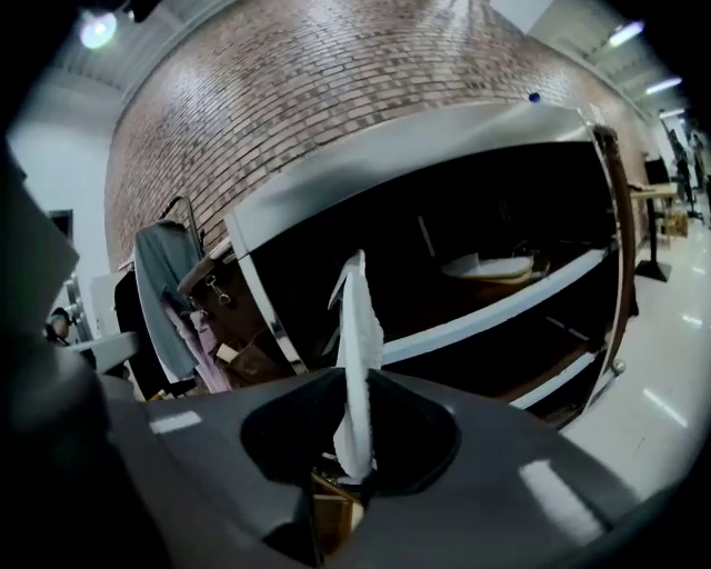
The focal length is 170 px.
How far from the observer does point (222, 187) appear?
65.7cm

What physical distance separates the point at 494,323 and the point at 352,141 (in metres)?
0.337

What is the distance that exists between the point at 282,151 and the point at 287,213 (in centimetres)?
68.6

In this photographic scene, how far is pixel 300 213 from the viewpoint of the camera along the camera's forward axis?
0.679 ft

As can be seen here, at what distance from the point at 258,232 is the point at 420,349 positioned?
30.1cm

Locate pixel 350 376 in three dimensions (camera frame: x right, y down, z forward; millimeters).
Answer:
(-4, 58, 96)

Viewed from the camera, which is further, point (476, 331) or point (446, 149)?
point (476, 331)

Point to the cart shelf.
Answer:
(500,311)

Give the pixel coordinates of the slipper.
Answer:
[356, 356]

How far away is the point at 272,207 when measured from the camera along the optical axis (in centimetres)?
20.8

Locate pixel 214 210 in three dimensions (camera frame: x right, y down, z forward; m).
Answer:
(-0.744, -0.378, 0.685)

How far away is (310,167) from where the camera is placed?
0.192 m

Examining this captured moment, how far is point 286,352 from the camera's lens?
0.804 feet

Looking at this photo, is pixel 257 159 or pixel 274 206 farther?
pixel 257 159

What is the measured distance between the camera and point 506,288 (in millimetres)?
256

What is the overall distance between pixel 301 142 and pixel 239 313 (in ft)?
2.458

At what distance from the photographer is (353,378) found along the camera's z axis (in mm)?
96

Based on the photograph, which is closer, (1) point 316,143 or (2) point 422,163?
(2) point 422,163

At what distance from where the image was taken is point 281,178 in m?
0.197
